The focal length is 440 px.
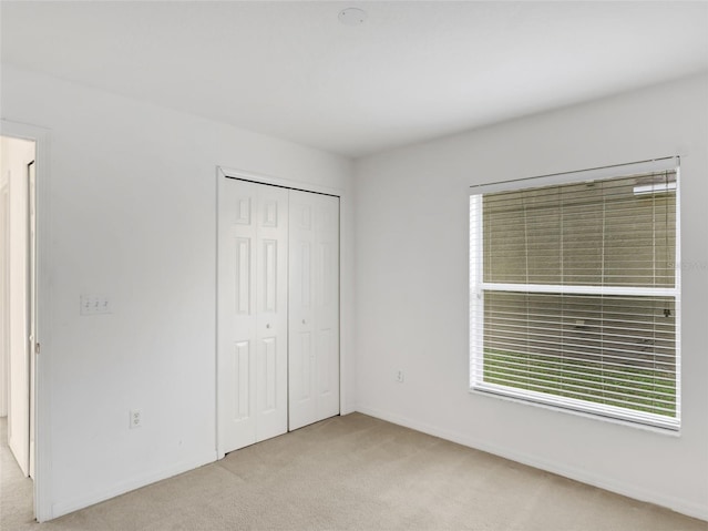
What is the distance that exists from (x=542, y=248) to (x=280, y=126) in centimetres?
212

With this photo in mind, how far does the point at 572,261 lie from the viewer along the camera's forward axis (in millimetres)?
2951

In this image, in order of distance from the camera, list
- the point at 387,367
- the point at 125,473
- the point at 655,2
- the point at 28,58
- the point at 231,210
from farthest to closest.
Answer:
the point at 387,367
the point at 231,210
the point at 125,473
the point at 28,58
the point at 655,2

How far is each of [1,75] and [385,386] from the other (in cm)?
346

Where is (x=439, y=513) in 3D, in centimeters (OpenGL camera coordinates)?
(49, -141, -249)

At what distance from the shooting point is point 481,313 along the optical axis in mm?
3417

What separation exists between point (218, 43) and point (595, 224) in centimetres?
248

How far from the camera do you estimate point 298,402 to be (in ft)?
12.5

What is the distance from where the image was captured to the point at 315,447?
3393 mm

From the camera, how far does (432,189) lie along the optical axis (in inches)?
144

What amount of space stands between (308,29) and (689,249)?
7.77 ft

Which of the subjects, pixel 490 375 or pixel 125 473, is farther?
pixel 490 375

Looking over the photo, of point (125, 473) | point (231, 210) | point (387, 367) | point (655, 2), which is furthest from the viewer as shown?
point (387, 367)

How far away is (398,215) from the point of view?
3.91m

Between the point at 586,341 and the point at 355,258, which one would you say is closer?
the point at 586,341

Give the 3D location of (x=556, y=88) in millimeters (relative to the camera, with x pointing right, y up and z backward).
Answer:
(1205, 1053, -2598)

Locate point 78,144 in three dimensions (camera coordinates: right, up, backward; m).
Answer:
(-1.61, 0.70, -2.55)

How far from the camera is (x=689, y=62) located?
2.28m

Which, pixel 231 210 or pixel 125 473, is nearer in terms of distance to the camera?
pixel 125 473

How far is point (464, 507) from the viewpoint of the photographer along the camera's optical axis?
2.55 meters

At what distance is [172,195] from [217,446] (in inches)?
71.0

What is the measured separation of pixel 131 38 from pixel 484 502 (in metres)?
3.11

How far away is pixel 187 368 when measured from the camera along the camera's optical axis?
3037 millimetres
